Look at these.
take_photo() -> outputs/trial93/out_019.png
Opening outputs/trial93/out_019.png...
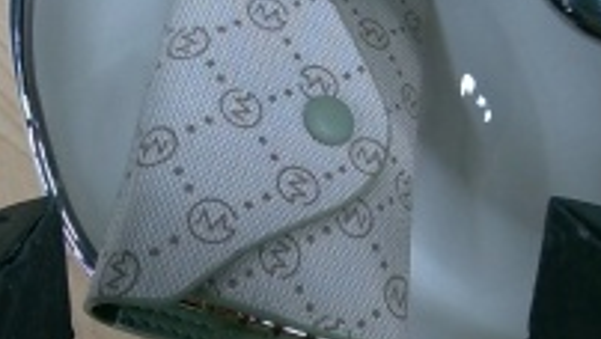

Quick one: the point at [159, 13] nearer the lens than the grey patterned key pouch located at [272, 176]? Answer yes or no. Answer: no
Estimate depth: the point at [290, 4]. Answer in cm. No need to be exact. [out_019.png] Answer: 14
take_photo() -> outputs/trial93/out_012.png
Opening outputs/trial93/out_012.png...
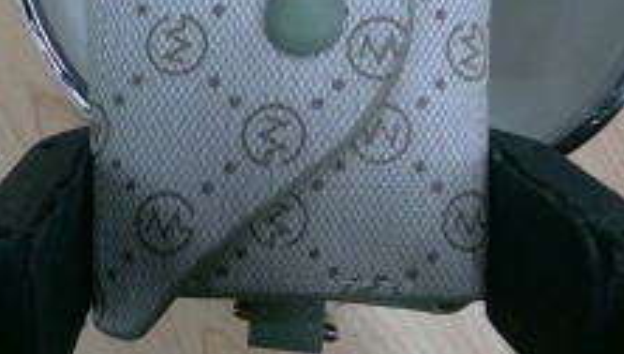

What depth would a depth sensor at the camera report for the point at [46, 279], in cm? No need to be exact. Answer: 7
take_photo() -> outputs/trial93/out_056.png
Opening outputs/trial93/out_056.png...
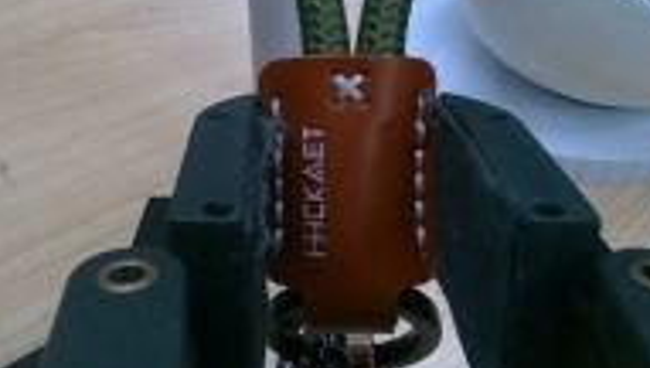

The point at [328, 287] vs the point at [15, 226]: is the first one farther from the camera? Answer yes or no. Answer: no
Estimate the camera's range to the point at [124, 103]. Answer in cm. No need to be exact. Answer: 30
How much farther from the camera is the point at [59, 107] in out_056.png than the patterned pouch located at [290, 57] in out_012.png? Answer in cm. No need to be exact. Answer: 23
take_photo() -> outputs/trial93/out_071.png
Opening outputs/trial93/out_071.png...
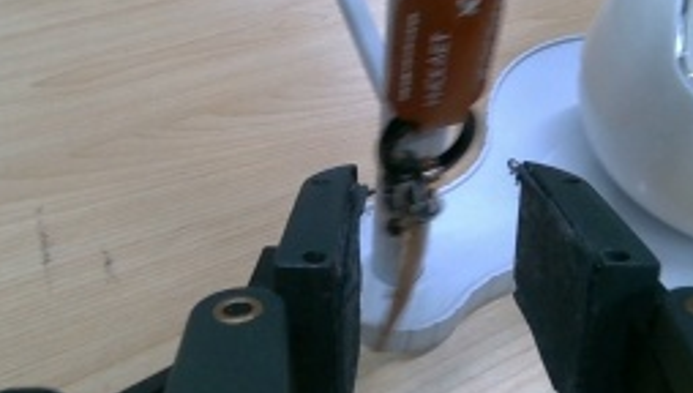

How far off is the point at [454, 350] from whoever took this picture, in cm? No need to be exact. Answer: 21
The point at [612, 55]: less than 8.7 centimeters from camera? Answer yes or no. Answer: no
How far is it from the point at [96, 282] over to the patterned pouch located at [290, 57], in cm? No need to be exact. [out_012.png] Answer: 4
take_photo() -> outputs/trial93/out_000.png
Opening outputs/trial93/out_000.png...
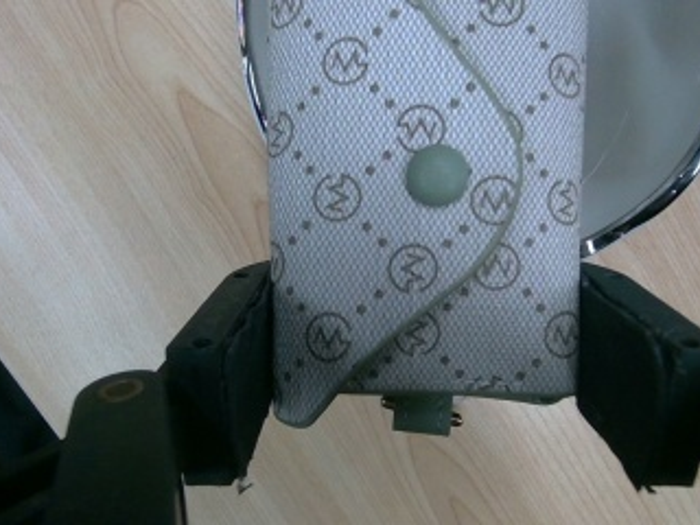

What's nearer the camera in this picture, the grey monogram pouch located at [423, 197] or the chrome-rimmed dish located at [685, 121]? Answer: grey monogram pouch
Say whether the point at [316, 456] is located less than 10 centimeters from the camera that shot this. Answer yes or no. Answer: no
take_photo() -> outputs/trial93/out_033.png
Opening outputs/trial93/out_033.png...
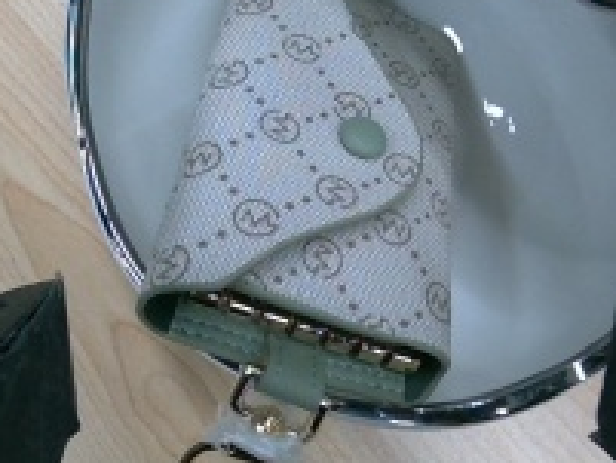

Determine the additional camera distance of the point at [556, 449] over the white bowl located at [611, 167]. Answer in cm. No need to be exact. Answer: 7
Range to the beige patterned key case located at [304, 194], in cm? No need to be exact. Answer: 13
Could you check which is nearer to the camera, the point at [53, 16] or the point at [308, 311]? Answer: point at [308, 311]
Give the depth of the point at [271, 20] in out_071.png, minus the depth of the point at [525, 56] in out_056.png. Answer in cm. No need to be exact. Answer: 6
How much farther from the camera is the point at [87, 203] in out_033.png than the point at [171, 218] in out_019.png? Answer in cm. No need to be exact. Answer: 10
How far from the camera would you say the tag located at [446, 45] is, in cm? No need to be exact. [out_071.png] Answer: 9
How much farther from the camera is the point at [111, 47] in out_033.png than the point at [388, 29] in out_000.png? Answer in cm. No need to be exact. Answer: 7
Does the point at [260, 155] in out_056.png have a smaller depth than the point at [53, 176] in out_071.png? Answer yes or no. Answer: yes
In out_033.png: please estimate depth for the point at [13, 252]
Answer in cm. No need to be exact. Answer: 21
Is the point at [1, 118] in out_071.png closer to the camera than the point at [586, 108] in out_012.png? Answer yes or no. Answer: no
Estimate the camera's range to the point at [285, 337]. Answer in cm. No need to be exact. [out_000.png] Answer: 8
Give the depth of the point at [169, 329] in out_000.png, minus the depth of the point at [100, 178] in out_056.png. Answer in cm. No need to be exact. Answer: -6
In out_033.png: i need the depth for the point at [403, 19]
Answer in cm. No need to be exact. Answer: 19
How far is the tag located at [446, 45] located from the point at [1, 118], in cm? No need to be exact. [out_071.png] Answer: 25
